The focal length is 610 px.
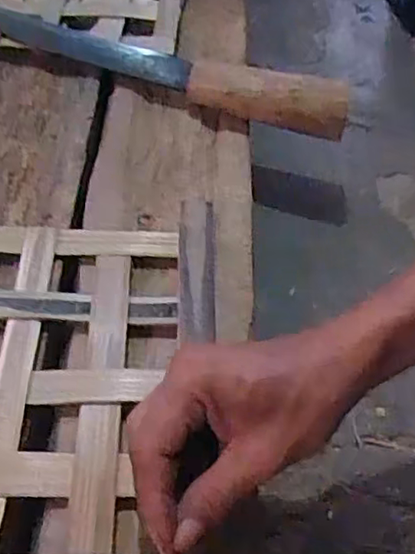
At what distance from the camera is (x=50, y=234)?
0.42 metres

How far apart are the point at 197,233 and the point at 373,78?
361mm

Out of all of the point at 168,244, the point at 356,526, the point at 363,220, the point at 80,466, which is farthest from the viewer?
the point at 363,220

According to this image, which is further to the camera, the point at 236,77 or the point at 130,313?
the point at 236,77

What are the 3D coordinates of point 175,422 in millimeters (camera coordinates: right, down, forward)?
(-14, 63, 264)

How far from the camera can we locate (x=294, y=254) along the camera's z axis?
1.622ft

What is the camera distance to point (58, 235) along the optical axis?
0.42 m

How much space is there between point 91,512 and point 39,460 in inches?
1.57

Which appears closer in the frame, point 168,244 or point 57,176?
point 168,244

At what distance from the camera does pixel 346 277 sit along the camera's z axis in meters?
0.48

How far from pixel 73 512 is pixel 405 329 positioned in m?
0.19

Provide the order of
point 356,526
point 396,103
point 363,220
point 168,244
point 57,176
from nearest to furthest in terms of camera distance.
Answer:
point 356,526, point 168,244, point 57,176, point 363,220, point 396,103

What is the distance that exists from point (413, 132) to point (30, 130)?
0.36 m

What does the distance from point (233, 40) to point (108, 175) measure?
0.22 meters

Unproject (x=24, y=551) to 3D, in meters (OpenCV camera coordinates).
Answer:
(-0.090, 0.134, 0.295)

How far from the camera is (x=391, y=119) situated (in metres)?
0.62

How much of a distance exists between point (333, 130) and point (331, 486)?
27.0cm

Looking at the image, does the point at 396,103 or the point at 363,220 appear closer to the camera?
the point at 363,220

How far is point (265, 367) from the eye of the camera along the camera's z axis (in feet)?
0.91

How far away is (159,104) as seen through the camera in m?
0.51

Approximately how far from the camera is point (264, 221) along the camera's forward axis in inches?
19.91

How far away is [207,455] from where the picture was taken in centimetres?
30.4

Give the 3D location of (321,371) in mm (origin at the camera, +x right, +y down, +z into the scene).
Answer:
(53, 44, 281)
